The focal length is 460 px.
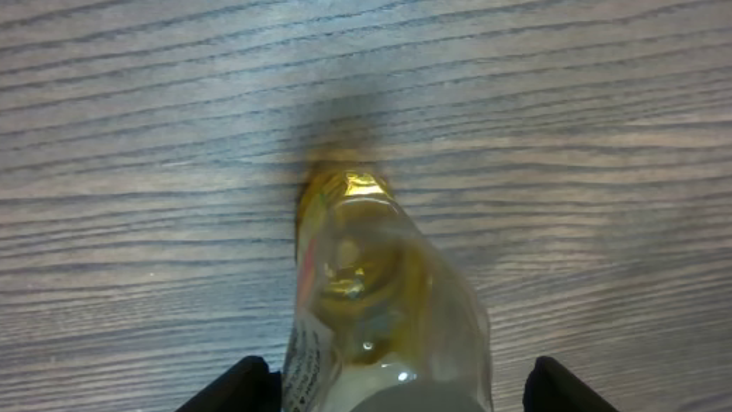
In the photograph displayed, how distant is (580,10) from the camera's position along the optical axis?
199 mm

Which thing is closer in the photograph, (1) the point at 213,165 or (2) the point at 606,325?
(1) the point at 213,165

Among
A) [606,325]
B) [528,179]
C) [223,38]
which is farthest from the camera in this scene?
[606,325]

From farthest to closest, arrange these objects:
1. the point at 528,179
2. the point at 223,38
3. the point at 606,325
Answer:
the point at 606,325 → the point at 528,179 → the point at 223,38

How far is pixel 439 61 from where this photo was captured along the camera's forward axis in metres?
0.199

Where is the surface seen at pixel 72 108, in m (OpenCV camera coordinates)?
(-0.118, -0.039, 0.191)

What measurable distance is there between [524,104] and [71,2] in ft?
0.622

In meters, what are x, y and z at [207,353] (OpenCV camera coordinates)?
(-0.075, 0.071, 0.220)

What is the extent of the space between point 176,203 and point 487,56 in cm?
15.0

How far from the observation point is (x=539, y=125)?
0.209 meters

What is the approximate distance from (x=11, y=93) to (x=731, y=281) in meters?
0.354

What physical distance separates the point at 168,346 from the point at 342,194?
11.2cm

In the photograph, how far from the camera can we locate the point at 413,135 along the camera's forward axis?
8.08 inches

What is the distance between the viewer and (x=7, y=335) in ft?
0.687

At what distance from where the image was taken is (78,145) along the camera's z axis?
19.4 centimetres

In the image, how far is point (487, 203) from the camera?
215 mm

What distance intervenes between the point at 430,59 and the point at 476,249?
3.57 inches

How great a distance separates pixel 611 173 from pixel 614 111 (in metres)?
0.030

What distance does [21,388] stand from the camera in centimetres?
21.5

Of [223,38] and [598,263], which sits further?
[598,263]

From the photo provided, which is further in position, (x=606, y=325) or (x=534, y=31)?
(x=606, y=325)

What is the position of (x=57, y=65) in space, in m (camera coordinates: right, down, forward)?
(-0.122, -0.055, 0.187)

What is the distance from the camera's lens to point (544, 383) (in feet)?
0.259
